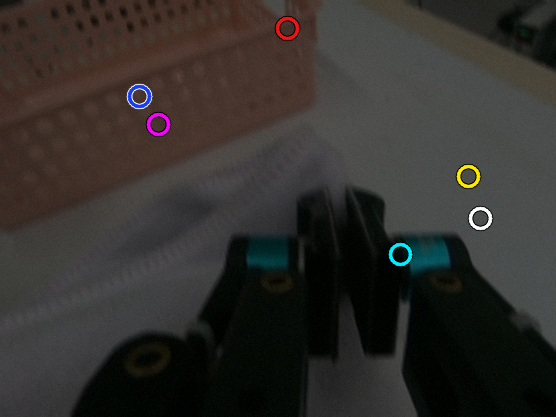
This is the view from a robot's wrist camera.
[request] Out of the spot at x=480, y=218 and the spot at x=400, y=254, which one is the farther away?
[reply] The spot at x=480, y=218
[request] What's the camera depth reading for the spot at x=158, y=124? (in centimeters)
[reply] 27.9 cm
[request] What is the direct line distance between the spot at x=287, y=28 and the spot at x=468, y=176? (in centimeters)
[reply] 16.4 cm
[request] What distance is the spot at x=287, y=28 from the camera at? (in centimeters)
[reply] 27.0 cm
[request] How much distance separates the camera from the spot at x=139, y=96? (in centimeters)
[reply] 26.0 cm
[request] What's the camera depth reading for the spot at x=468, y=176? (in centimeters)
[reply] 25.2 cm
